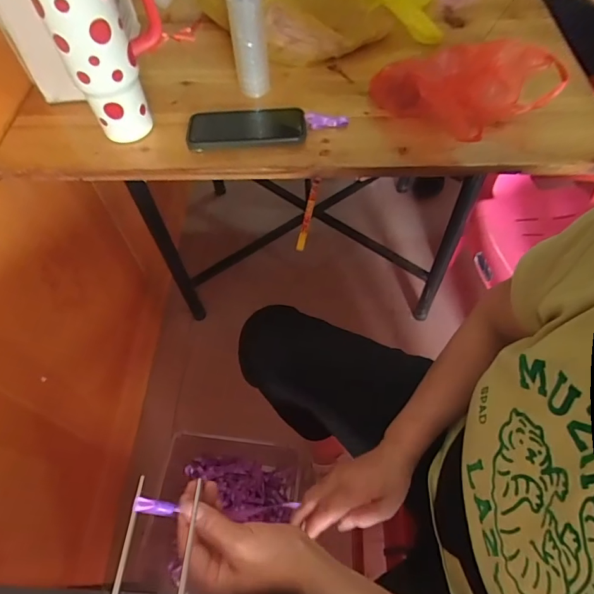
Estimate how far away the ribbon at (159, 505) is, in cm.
34.7
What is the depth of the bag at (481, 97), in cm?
58.2
